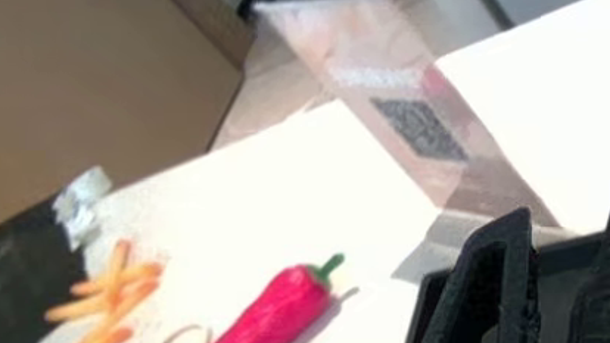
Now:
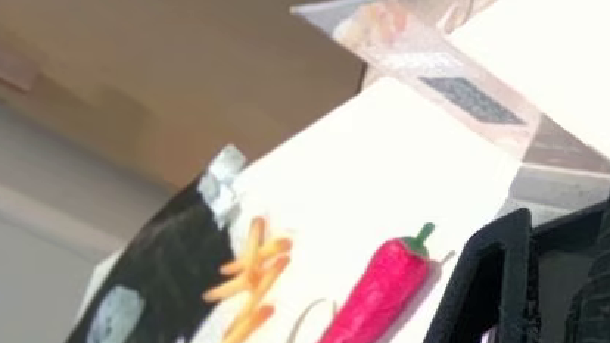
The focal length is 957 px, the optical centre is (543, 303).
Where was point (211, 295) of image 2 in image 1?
[55, 314]
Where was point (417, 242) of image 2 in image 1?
[322, 272]
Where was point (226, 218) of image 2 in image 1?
[82, 239]
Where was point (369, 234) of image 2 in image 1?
[265, 262]
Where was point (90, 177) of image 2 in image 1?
out of view
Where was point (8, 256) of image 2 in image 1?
out of view
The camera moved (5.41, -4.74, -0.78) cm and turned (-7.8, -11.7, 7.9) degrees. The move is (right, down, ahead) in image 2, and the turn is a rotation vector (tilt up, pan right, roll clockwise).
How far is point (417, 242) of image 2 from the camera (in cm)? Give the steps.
In image 1: (322, 272)
Lens distortion: small
Without the rotation = (322, 272) rotated by (7.8, 11.7, -7.9) degrees = (508, 160)
Parallax in x = 508 - 417 = 91 px
Pixels from centre = 508 - 543 = -35 px
Depth = (focal length * move right - pixels from centre * move ahead) / parallax = (957 * 5.41 - (-35) * (-0.78)) / 91 = (5177.37 - 27.3) / 91 = 5150.07 / 91 = 56.6 cm
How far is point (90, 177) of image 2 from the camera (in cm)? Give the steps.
In image 1: out of view, so can't triangulate
Estimated depth ≈ 230.7 cm
